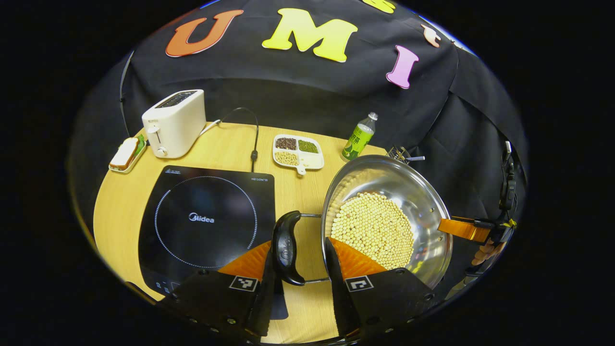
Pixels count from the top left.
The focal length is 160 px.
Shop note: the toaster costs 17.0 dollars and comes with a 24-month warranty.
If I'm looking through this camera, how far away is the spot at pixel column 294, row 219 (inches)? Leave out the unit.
5.1
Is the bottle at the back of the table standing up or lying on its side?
The bottle is standing upright.
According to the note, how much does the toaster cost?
17.0 dollars
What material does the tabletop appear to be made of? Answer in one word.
Wood
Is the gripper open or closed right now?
The gripper is closed around the black handle.
